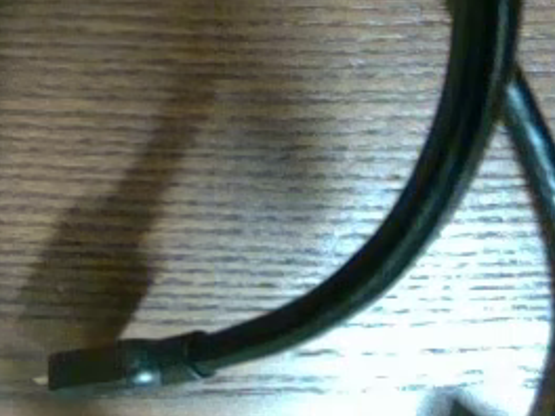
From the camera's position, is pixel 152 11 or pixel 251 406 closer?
pixel 152 11

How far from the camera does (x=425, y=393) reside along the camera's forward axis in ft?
0.455

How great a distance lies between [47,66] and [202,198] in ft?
0.109

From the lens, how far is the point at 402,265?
121mm

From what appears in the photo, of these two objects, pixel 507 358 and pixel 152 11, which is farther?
pixel 507 358

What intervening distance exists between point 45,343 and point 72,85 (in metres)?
0.049

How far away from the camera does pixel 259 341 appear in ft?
0.410

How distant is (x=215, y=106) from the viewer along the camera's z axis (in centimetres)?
10.8

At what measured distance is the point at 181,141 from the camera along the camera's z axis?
11.0 cm

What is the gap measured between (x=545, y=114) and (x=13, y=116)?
0.086m

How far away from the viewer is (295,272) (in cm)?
12.3

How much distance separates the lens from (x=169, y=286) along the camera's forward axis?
121mm

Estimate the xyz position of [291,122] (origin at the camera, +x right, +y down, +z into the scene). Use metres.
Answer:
(0.002, -0.014, 0.111)

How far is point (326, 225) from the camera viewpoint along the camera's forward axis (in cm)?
12.0

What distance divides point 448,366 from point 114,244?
6.8cm

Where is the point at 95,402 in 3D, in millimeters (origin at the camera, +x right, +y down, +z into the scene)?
(-35, 37, 129)

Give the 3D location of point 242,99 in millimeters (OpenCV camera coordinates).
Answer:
(-6, -17, 108)

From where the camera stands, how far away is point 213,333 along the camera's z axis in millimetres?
125

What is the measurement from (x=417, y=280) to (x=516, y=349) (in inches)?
1.04

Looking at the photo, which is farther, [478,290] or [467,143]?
[478,290]

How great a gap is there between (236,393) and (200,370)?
11 mm
